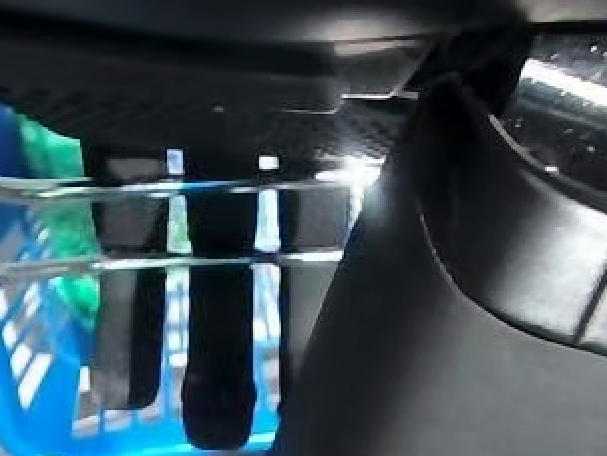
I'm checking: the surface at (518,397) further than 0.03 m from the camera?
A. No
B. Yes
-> B
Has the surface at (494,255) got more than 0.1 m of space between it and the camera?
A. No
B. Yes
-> A
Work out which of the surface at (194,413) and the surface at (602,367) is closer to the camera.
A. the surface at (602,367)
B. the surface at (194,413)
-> A
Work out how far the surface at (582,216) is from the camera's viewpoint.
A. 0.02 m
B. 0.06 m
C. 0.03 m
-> B
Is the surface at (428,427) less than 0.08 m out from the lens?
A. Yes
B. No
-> A
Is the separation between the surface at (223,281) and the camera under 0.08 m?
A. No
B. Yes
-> A
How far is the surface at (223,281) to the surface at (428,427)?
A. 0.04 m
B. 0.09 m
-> B
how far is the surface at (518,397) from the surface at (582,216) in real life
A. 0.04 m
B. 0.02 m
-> B
